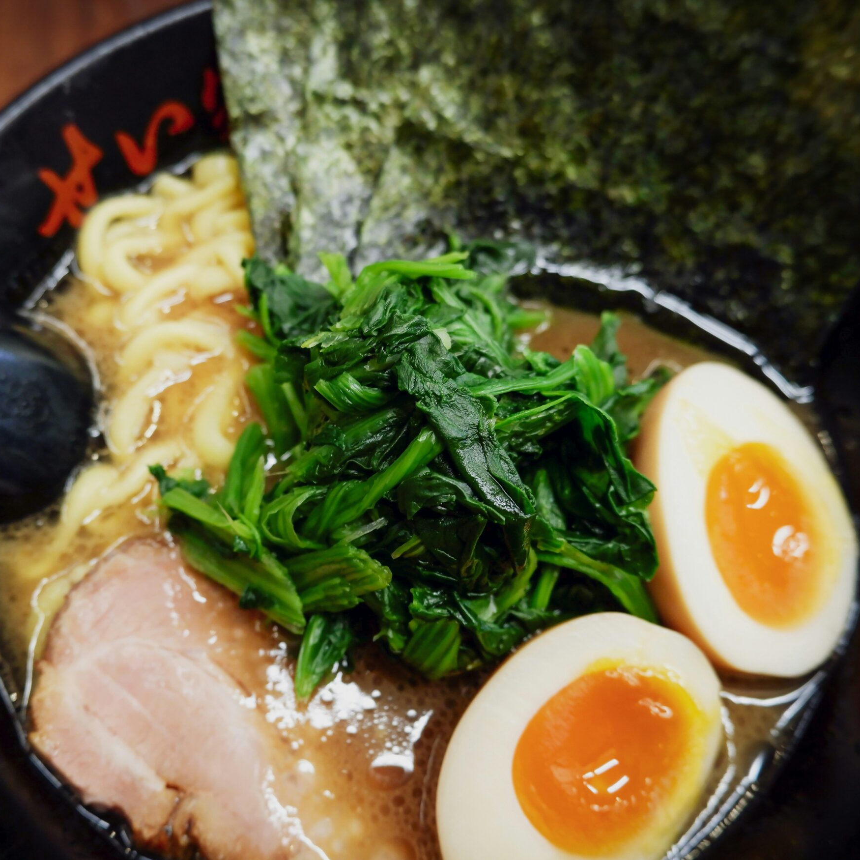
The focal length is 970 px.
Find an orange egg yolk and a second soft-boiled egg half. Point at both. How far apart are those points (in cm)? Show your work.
Orange egg yolk: at (606, 757), depth ≈ 14.7 cm
Second soft-boiled egg half: at (575, 768), depth ≈ 14.5 cm
Offset across the image ≈ 0.5 cm
Depth offset = 14.7 - 14.5 = 0.2 cm
Straight-line distance = √(offset across the image² + depth offset²) = √(0.5² + 0.2²) = 0.5 cm
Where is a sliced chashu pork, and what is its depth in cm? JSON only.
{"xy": [175, 720], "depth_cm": 15.9}
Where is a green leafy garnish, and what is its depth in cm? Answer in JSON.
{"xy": [424, 468], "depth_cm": 14.4}
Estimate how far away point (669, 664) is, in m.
0.148
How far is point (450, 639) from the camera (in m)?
0.151
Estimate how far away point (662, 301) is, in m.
0.194
